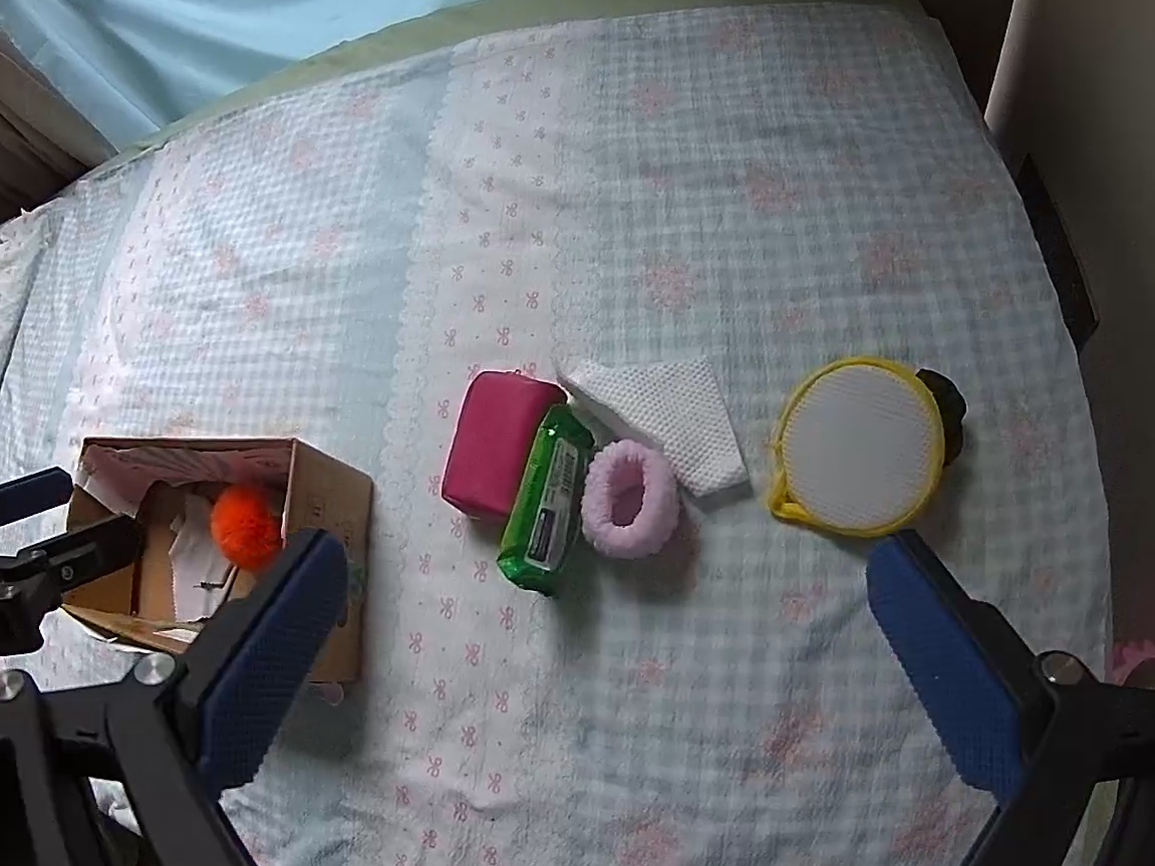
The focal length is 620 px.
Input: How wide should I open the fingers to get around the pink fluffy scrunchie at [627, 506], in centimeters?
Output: roughly 5.9 cm
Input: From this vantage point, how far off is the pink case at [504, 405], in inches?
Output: Around 16.6 in.
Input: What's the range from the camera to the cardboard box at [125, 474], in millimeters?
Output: Depth: 484 mm.
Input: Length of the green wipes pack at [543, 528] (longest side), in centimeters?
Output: About 10.9 cm, I think.
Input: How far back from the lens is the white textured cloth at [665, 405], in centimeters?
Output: 41.5 cm from the camera.
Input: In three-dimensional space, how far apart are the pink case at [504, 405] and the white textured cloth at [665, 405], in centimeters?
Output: Roughly 11.0 cm in a straight line.
